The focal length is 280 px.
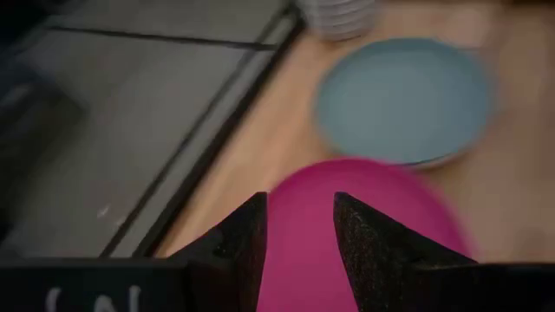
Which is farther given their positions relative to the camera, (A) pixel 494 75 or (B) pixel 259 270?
(A) pixel 494 75

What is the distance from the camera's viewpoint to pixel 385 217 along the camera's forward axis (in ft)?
0.264

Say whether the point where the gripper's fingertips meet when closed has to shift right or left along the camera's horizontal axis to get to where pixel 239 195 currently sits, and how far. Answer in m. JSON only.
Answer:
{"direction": "left", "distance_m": 0.066}

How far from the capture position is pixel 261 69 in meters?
0.525

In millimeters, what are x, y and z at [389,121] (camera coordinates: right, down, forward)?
(139, -46, 353)

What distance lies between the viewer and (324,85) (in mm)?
390

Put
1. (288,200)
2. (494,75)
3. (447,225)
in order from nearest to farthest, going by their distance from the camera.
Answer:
(447,225) < (288,200) < (494,75)

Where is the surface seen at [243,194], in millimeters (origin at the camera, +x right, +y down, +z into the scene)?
(-51, 51, 397)

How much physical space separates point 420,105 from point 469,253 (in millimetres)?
198

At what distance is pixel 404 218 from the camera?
25.2 cm

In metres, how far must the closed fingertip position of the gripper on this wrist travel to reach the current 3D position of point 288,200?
0.178

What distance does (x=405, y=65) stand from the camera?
38.7cm

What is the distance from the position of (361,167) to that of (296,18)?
0.425 meters

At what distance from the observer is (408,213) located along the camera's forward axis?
25.3cm

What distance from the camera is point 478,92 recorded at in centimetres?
30.8

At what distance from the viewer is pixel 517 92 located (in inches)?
14.04

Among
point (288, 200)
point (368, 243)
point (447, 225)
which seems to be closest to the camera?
point (368, 243)

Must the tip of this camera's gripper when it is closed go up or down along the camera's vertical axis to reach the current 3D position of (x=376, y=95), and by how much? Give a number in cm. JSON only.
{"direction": "up", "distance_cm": 10.4}

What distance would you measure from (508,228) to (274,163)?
11.01 inches

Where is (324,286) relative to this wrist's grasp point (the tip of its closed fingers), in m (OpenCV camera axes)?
(0.031, 0.096, 0.142)

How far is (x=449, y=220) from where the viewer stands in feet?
0.742

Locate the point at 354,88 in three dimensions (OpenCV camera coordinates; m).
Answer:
(0.105, -0.098, 0.394)

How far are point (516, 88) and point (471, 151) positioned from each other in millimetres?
115

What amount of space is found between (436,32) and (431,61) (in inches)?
5.04

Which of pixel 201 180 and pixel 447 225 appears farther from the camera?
pixel 201 180
